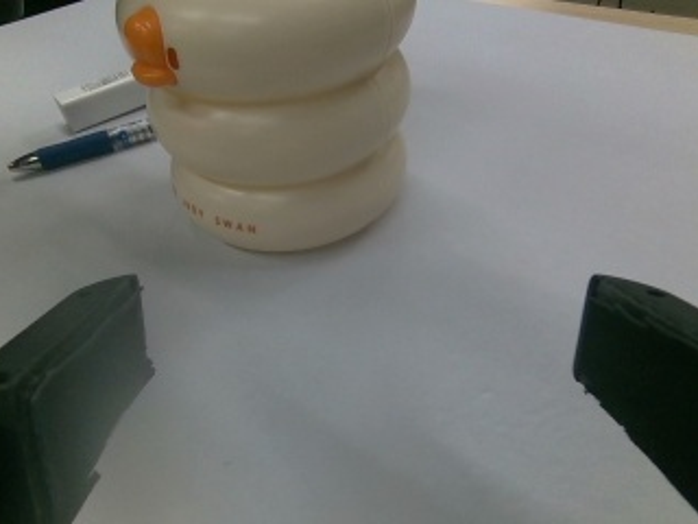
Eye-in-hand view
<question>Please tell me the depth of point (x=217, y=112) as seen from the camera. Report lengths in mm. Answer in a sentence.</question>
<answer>In camera coordinates, point (x=217, y=112) has a depth of 147 millimeters.</answer>
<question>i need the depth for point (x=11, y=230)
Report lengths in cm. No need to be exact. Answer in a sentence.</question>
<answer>From the lens, point (x=11, y=230) is about 21 centimeters away.</answer>
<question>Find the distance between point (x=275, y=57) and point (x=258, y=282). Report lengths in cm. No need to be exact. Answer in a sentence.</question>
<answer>The distance from point (x=275, y=57) to point (x=258, y=282) is 8 centimeters.</answer>
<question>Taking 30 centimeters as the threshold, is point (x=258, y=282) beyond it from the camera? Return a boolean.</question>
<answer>false</answer>
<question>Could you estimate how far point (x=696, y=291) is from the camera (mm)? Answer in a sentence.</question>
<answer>Seen from the camera, point (x=696, y=291) lies at a depth of 173 millimeters.</answer>
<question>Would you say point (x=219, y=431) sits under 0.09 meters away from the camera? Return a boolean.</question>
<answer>false</answer>
